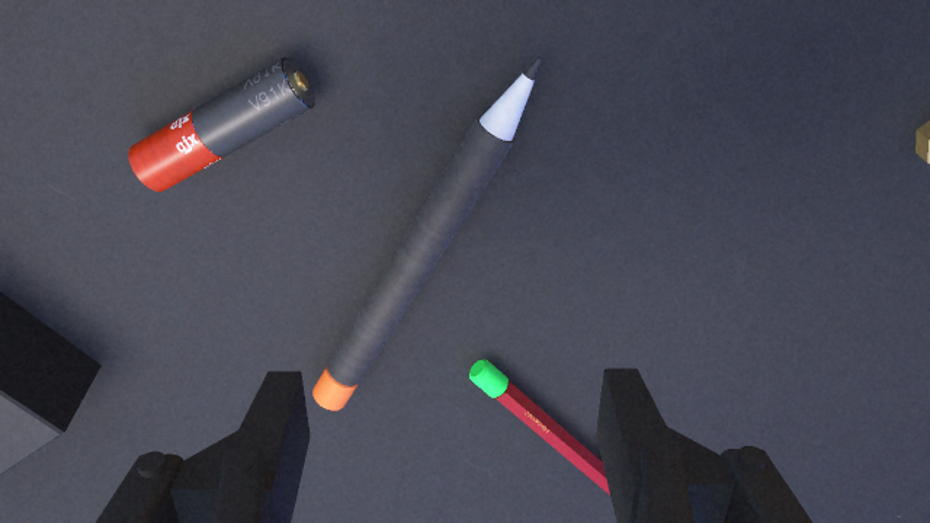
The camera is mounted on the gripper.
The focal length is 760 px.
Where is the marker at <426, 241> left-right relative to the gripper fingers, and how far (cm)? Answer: Something like 0.7 cm to the left.
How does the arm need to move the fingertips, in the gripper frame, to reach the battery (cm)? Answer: Go 5.8 cm to the left, 3.6 cm up and 6.4 cm forward.
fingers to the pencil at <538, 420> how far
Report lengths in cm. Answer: About 11.2 cm from the pencil at <538, 420>.
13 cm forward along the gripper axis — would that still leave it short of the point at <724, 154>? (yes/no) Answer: no
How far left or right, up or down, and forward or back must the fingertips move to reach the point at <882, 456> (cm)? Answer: Roughly 16.4 cm to the right, 10.8 cm down and 8.7 cm forward.
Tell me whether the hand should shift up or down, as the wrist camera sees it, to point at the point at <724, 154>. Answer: That's a move up.
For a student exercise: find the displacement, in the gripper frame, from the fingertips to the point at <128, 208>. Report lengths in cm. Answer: Estimate: 9.4 cm to the left, 0.5 cm up and 7.9 cm forward.
